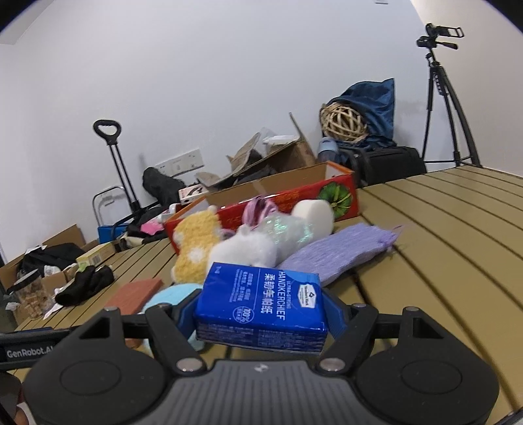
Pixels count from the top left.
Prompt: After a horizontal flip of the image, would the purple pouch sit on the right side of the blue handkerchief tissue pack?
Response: No.

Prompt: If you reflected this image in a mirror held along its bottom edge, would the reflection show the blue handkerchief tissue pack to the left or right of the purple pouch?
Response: Left.

